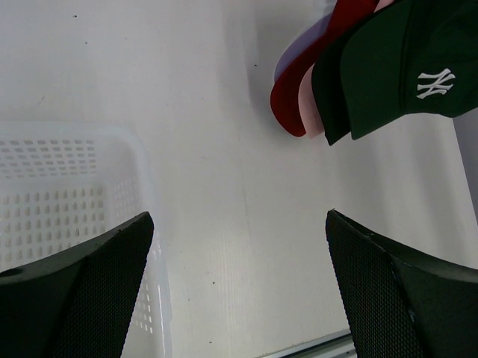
> Figure out the distance from the fingertips to the red cap. Roughly is fine.
I estimate 335 mm.
